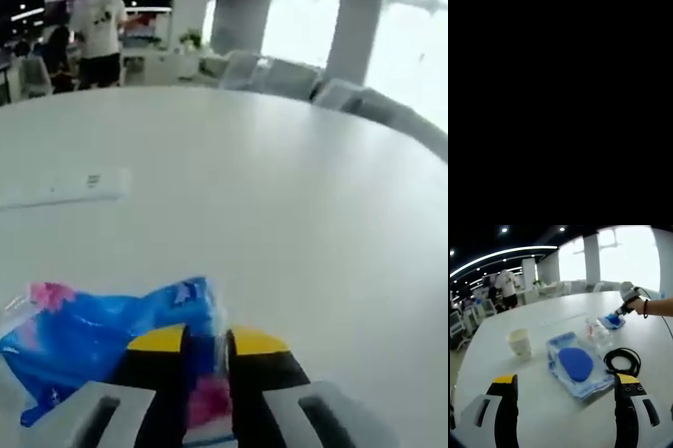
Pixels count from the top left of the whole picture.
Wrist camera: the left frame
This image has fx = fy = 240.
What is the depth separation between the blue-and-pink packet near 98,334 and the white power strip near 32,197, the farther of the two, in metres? 0.104
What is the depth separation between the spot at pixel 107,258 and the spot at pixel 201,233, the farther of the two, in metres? 0.039
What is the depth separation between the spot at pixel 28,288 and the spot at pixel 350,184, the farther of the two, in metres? 0.212
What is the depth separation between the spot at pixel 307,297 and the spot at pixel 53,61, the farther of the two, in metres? 1.234
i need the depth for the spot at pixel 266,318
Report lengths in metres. 0.161
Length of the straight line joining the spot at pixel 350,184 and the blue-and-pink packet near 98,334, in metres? 0.382
